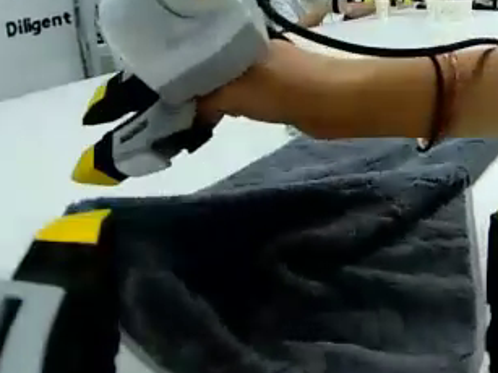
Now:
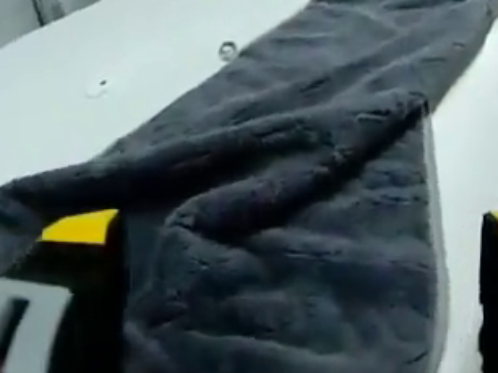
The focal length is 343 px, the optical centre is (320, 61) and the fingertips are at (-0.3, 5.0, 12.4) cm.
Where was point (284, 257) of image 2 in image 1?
[358, 287]
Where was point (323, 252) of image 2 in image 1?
[389, 283]
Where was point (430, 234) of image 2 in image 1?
[471, 271]
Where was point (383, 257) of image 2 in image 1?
[436, 287]
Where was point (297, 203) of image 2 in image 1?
[368, 246]
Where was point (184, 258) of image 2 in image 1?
[276, 285]
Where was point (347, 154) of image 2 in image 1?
[406, 209]
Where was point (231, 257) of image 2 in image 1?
[315, 286]
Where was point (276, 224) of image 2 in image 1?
[351, 262]
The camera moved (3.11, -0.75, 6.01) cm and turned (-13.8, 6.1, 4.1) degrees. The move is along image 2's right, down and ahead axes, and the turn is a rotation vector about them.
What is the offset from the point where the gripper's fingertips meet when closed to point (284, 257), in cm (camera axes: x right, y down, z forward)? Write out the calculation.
In image 1: (358, 287)
Lens distortion: too large to triangulate
Depth by eye ≈ 15.8 cm
Right of the camera ≈ -1.9 cm
Down from the camera ≈ 10.3 cm
Offset = (right, down, depth) − fingertips = (-1.9, 10.3, 15.8) − (-0.3, 5.0, 12.4) = (-1.6, 5.3, 3.4) cm
Between the fingers? no
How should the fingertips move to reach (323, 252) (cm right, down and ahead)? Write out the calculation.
In image 1: (389, 283)
Lens distortion: too large to triangulate
Depth by eye ≈ 16.1 cm
Right of the camera ≈ 0.2 cm
Down from the camera ≈ 10.1 cm
Offset = (right, down, depth) − fingertips = (0.2, 10.1, 16.1) − (-0.3, 5.0, 12.4) = (0.5, 5.1, 3.7) cm
Between the fingers? no
